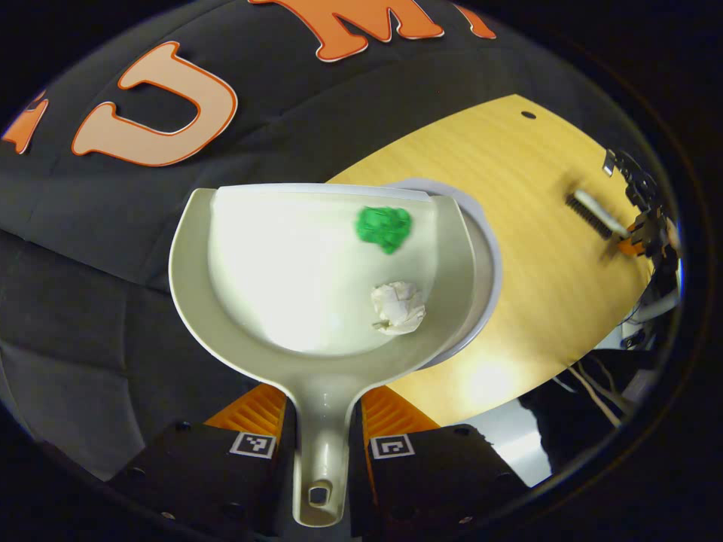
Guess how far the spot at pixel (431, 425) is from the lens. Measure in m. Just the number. 0.075
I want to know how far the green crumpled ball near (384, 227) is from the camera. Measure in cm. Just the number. 15.2
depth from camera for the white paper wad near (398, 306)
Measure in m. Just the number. 0.145
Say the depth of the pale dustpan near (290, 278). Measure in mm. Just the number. 145
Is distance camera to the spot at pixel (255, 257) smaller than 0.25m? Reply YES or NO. YES.
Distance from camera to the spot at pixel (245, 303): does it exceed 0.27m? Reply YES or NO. NO.
